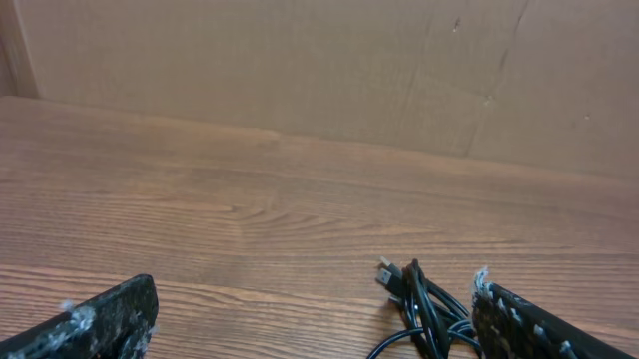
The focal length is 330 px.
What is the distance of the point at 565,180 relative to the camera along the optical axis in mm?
597

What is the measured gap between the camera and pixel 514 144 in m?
0.623

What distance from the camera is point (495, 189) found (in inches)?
20.75

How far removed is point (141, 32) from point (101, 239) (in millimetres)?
380

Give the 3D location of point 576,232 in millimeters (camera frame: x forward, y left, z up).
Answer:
(447, -357, -74)

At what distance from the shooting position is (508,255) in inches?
15.09

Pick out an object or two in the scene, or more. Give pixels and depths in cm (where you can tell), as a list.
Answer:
- cables (424, 308)
- brown cardboard wall (319, 70): 56.0 cm

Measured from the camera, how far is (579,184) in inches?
23.17

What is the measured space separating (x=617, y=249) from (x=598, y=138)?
293 mm

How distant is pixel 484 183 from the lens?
539 mm

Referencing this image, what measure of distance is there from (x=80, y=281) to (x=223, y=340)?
0.456 feet

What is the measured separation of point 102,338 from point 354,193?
397 millimetres

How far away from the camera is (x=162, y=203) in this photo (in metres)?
0.381

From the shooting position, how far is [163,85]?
575 millimetres

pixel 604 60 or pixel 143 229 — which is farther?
pixel 604 60

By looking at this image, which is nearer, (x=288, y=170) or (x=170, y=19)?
(x=288, y=170)

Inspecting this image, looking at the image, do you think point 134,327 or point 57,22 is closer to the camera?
point 134,327

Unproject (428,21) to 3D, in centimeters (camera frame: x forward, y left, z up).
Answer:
(52.0, -17.5, 25.6)
